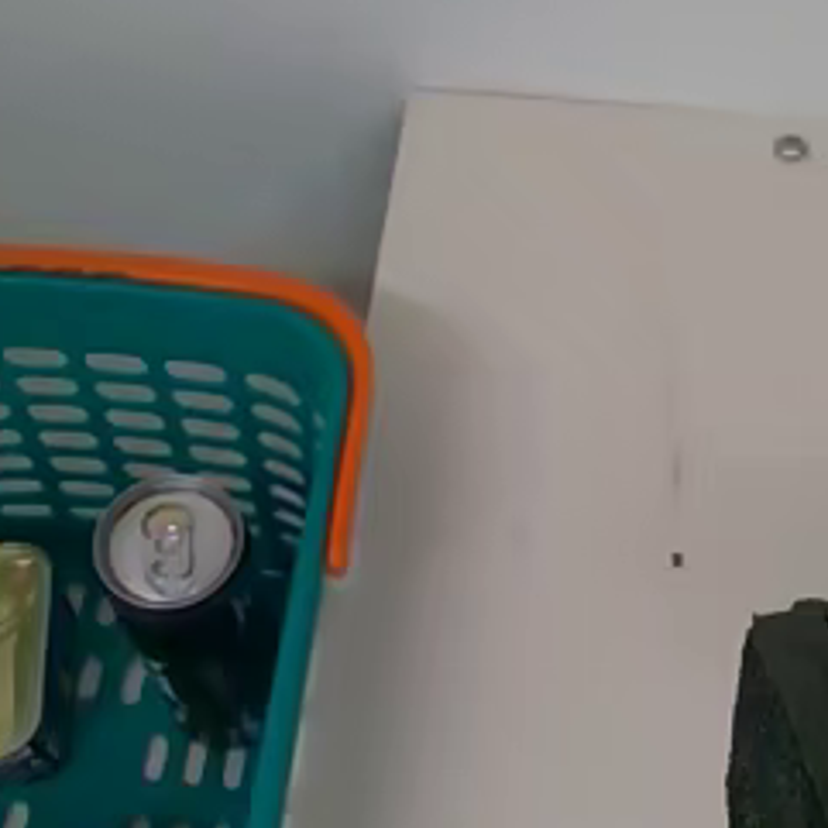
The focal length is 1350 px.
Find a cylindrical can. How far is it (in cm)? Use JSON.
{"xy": [173, 547], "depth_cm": 48.2}
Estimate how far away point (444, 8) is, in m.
0.563
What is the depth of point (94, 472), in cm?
60.8
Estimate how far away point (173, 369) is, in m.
0.540
